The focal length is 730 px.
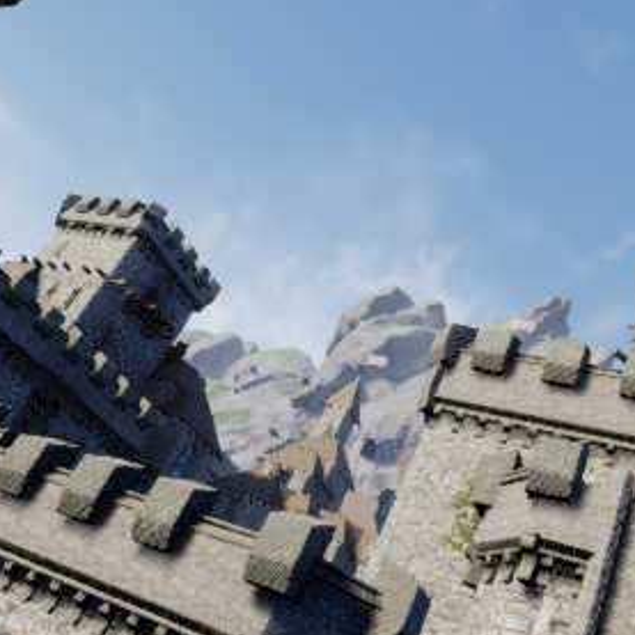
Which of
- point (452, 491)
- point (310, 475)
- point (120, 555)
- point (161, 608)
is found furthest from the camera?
point (310, 475)

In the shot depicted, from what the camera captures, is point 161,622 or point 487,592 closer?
point 161,622

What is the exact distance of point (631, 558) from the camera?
64.9ft

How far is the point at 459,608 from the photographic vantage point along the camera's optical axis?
79.1 ft

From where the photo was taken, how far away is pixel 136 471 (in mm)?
23056

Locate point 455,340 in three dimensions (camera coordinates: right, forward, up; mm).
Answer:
(5917, 30509, -1013)

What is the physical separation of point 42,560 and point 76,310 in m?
41.0

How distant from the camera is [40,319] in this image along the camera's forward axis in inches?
1957

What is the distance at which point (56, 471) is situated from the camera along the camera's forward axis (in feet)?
78.3

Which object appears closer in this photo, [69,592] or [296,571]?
[296,571]

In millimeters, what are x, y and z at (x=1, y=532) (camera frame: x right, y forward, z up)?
(-9412, 23001, -6576)

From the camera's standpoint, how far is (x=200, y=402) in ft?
219

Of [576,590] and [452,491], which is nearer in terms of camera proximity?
[576,590]

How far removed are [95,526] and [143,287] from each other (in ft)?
147

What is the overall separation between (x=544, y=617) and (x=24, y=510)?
1587 centimetres

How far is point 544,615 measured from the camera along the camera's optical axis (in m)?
19.5

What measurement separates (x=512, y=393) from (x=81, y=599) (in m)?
16.8

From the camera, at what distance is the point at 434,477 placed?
90.5ft

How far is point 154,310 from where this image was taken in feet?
210

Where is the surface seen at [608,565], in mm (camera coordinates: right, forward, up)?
(8246, 19539, -6997)

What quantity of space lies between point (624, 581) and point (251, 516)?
52478 millimetres

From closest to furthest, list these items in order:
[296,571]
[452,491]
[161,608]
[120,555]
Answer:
[296,571]
[161,608]
[120,555]
[452,491]

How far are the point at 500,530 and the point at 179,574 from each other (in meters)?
9.88
